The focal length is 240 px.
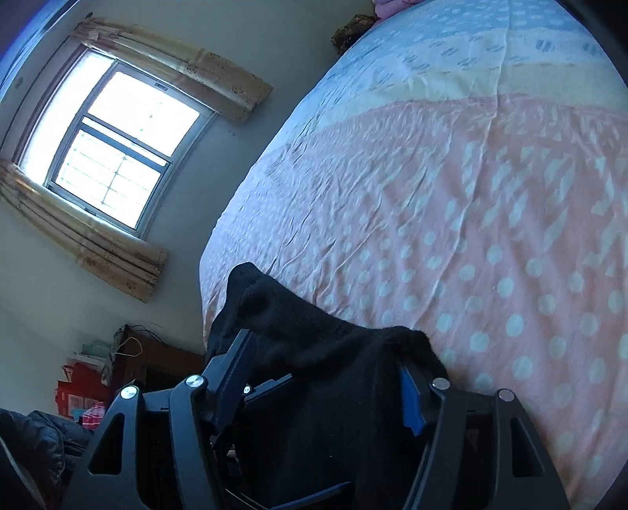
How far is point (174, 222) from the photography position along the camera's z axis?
1301 millimetres

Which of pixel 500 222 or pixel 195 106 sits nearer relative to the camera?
pixel 500 222

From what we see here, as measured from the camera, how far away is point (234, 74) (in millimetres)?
1057

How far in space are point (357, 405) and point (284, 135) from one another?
2.139 ft

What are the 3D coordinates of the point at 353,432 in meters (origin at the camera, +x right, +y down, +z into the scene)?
(0.020, 0.085, 0.103)

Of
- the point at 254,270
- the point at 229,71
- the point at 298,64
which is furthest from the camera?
the point at 298,64

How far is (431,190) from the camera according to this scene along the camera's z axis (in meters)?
0.148

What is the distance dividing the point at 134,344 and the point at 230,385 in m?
1.646

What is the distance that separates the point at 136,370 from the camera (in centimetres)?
105.8

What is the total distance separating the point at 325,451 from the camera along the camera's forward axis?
0.370 ft

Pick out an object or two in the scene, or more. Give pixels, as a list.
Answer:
- curtained window [118,145]

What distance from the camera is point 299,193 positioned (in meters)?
0.318

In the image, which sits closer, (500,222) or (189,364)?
(500,222)

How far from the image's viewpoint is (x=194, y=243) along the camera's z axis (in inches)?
54.73

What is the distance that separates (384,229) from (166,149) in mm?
1648

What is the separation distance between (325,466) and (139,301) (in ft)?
5.457

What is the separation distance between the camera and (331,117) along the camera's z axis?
1.208 ft

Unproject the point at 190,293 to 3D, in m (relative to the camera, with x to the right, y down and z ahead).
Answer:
(-0.832, 0.163, 1.445)
